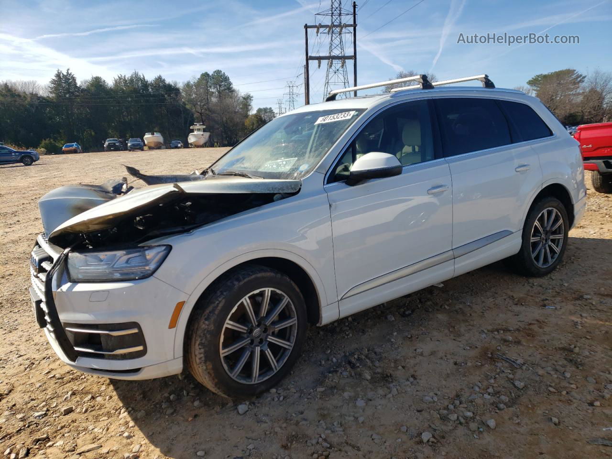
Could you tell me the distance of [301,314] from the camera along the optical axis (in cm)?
282

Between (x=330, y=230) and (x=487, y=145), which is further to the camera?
(x=487, y=145)

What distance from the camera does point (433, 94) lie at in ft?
11.9

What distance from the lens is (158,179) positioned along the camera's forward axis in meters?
3.93

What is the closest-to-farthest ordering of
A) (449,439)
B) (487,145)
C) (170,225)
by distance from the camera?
1. (449,439)
2. (170,225)
3. (487,145)

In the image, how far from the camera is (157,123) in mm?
75125

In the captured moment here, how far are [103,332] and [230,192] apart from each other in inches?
41.7

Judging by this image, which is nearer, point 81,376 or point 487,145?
point 81,376

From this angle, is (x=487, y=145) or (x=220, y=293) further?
(x=487, y=145)

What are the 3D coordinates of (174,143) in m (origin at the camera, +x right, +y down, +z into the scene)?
(-19.40, -12.75, 60.56)

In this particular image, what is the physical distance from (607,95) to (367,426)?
5063 centimetres

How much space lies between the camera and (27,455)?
236 cm

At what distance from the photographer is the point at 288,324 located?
2766mm

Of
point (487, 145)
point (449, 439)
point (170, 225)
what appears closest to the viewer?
point (449, 439)

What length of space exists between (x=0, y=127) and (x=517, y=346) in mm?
70244

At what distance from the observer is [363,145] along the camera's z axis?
3189 mm

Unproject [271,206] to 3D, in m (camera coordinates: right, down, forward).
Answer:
(-0.22, -0.15, 2.65)

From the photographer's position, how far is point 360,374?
2.92 m

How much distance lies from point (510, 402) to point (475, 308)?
1.37m

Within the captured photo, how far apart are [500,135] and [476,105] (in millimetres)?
374

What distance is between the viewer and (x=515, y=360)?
117 inches

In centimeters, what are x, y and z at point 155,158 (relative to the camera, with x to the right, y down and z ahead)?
(-1081, -512, 2936)

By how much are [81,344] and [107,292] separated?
43 centimetres
